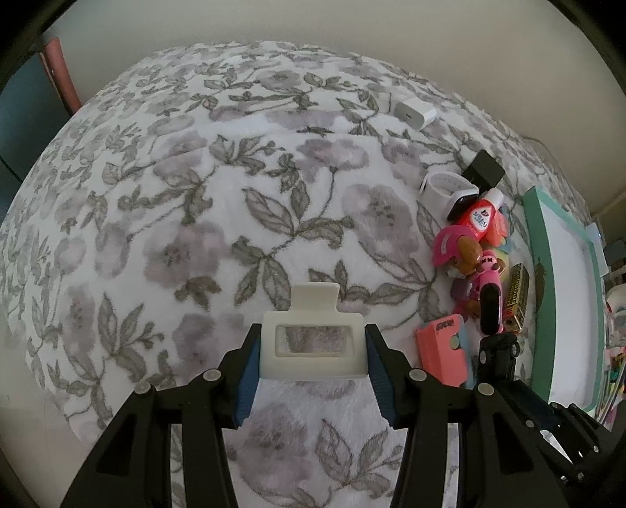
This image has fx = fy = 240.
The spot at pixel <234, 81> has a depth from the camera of 10.1 inches.
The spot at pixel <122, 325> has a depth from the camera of 5.6 inches.
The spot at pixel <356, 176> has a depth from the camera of 8.0 inches.
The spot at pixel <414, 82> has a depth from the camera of 11.5 inches.
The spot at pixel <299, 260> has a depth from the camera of 6.8 inches.
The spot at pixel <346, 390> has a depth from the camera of 5.7 inches.
